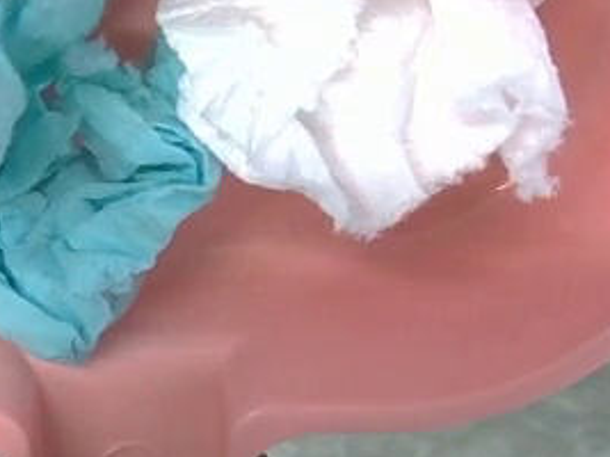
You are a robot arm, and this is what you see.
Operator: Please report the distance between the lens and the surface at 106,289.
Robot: 11.5 centimetres.
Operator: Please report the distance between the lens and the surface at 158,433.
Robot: 11.8 centimetres.
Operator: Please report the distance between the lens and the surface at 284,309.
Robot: 13.0 centimetres.
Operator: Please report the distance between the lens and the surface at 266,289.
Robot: 13.2 centimetres.
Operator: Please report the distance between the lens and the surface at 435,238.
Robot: 13.6 centimetres.
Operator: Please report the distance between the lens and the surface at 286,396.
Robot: 11.8 centimetres.
